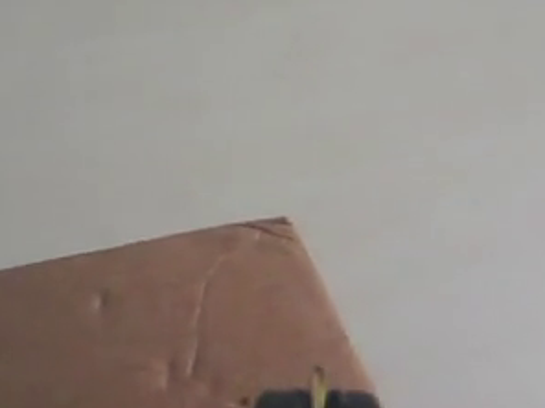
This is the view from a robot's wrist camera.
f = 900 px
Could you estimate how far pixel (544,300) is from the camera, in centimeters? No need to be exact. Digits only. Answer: 42
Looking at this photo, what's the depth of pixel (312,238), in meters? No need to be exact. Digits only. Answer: 0.42
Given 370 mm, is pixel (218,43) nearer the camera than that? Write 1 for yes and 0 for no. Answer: 0
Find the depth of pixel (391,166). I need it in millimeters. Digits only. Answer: 458
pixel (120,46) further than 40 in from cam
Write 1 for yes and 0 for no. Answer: 0
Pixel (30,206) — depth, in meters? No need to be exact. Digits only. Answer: 0.40
